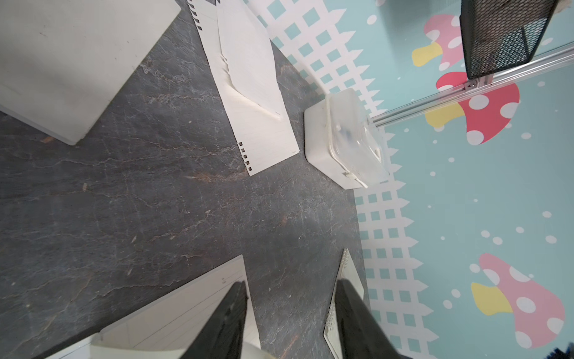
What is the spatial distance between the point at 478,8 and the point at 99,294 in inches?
20.90

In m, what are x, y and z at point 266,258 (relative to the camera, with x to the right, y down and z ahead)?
(-0.031, 0.110, 0.316)

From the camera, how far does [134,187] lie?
0.635ft

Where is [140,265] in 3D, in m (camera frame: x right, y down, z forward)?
(-0.129, 0.070, 0.186)

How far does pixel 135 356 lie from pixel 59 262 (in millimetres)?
90

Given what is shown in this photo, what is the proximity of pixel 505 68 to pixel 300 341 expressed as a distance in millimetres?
579

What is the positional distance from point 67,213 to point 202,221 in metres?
0.111

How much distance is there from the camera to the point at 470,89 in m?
0.644

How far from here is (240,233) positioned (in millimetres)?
286

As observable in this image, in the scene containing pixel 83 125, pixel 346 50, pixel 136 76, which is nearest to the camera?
pixel 83 125

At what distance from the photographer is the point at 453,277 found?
0.597m

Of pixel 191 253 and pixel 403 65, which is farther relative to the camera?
pixel 403 65

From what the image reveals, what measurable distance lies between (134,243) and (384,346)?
0.670 ft

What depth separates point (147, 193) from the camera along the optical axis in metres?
0.202

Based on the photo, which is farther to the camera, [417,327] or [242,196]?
[417,327]

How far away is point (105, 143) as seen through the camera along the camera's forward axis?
18.2 cm

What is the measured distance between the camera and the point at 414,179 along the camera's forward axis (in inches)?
27.89

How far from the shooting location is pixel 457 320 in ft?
1.881

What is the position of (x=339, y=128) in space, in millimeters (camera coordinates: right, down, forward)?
(112, -103, 447)

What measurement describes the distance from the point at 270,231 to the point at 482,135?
0.707 metres

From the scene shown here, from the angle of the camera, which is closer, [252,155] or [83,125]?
[83,125]

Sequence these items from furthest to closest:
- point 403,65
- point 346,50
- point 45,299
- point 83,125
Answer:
point 403,65
point 346,50
point 83,125
point 45,299

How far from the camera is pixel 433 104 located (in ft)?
2.311
